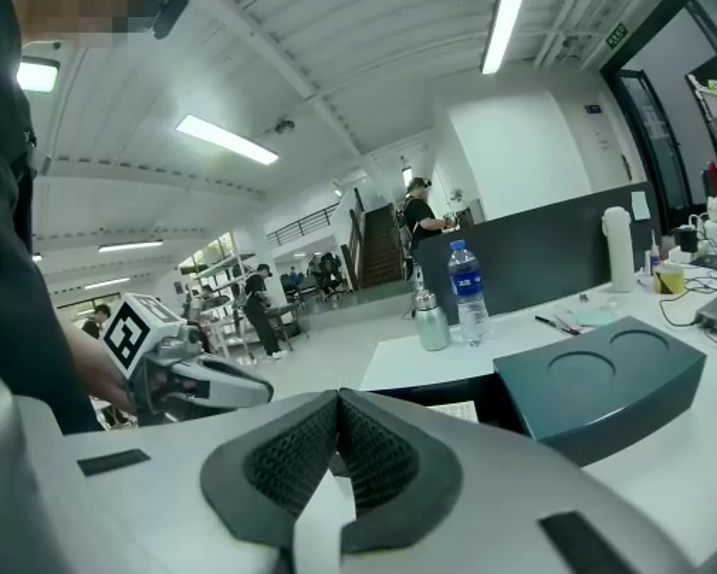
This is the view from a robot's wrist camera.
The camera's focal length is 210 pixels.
[request] In this picture, how far from the camera is pixel (528, 259)?
[reply] 0.46 m
[request] Give me the range from the camera to pixel (440, 250).
[reply] 0.50 m
[request] depth of pixel (305, 371)
[reply] 2.36 m
[request] How far is pixel (259, 138) from me, looking through this camera?
[reply] 2.17 m
[request] What is the true 3D distance from pixel (440, 250) to pixel (146, 282)?
[reply] 5.35 m
